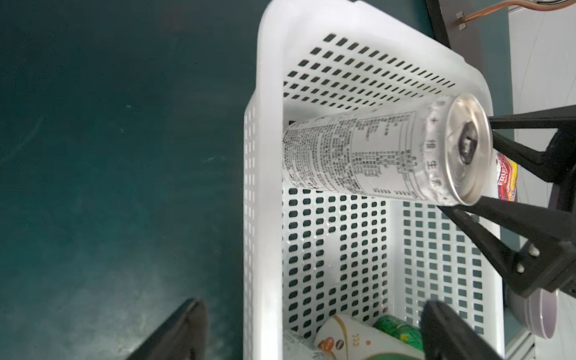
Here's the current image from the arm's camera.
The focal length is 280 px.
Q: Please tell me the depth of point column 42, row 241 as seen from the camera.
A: around 168 millimeters
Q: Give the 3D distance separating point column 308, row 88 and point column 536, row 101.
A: around 679 millimeters
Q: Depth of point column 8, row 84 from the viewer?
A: around 158 millimeters
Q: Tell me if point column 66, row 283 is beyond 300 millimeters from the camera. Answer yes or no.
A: no
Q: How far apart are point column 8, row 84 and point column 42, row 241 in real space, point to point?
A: around 80 millimeters
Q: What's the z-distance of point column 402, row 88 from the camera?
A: around 223 millimeters
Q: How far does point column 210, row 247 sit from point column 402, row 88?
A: around 193 millimeters
